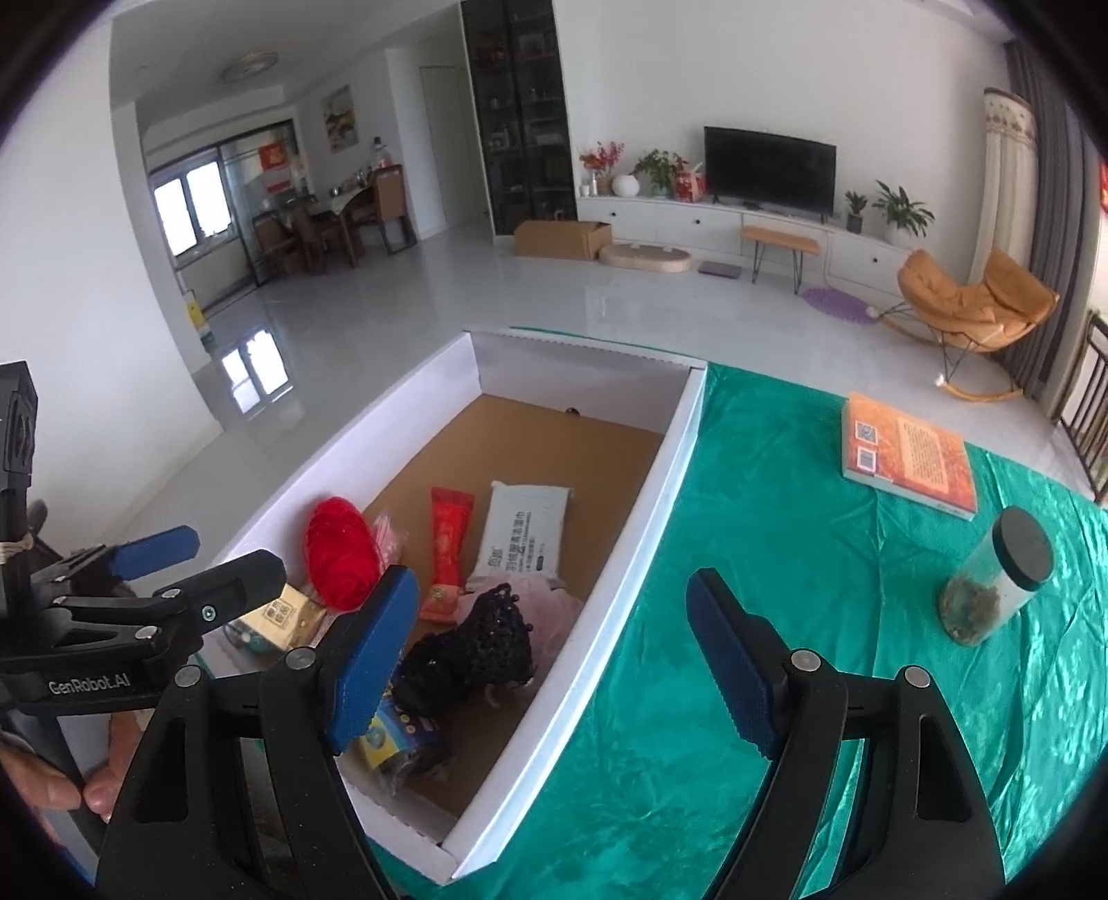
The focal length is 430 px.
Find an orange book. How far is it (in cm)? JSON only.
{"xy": [908, 457], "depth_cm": 36.8}
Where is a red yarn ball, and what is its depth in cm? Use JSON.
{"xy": [343, 551], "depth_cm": 31.6}
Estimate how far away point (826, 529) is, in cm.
35.1
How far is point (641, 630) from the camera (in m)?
0.309
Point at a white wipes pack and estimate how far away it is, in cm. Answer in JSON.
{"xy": [523, 534], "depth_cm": 39.6}
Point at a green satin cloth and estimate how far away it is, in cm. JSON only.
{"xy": [797, 520], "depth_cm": 36.5}
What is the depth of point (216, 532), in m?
1.213
